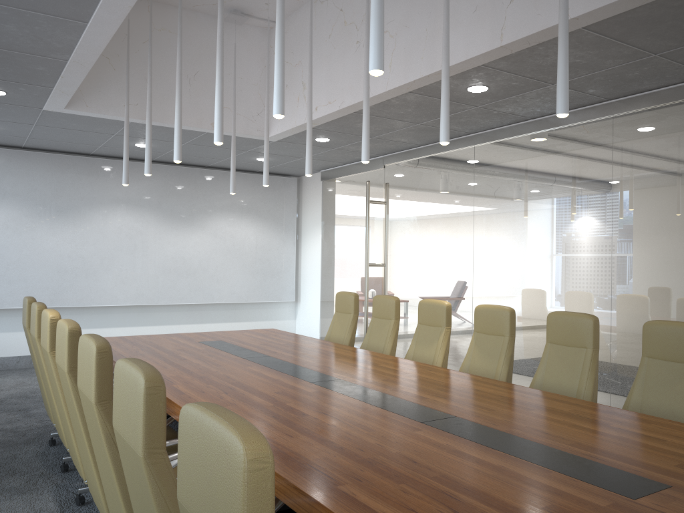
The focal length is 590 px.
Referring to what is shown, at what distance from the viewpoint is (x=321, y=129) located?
7745mm

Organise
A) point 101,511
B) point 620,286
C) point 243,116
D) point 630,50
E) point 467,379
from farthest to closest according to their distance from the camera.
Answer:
point 243,116 > point 620,286 > point 630,50 > point 467,379 > point 101,511

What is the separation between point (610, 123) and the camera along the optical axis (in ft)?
20.5

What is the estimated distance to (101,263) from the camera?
9.89 metres

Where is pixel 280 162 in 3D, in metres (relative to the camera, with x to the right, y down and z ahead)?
(-1.08, -1.65, 10.40)

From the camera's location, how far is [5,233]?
30.0 feet

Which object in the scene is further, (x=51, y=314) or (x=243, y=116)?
(x=243, y=116)

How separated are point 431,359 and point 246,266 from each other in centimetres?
622

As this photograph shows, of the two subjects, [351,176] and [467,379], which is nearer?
[467,379]

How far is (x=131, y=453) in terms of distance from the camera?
6.44ft

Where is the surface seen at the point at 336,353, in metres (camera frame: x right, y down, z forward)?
(-0.05, 0.92, 5.63)

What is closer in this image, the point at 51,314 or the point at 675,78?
the point at 51,314

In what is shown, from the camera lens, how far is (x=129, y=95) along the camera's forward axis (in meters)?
7.25

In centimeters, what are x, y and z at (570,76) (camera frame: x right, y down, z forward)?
(210, -165, 544)

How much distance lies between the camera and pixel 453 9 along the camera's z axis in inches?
203

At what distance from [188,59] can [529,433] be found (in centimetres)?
645

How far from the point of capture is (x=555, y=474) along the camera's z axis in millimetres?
2454

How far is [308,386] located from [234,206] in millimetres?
7501

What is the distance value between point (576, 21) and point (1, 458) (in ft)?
19.2

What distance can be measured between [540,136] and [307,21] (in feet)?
10.4

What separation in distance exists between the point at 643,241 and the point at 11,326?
9022mm

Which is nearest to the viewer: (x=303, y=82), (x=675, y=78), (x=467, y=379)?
(x=467, y=379)

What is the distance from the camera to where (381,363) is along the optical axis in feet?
16.9
